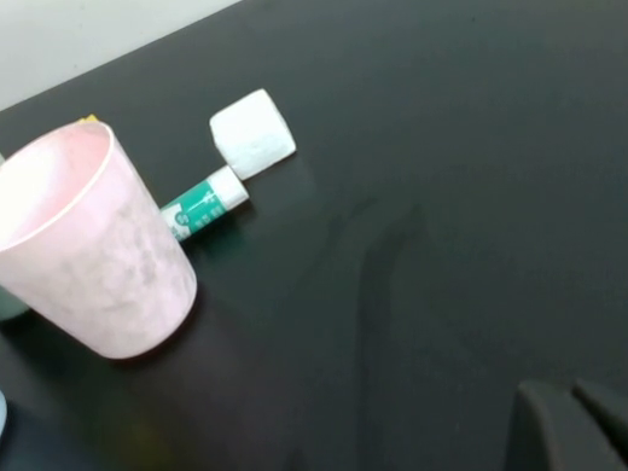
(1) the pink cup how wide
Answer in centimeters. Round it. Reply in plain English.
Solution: My estimate is 6 cm.
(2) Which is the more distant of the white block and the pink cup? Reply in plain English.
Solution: The white block, I'd say.
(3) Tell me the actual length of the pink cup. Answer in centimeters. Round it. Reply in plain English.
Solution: Somewhere around 10 cm.
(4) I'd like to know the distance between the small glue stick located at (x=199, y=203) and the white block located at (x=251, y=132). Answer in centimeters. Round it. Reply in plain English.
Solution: Roughly 4 cm.
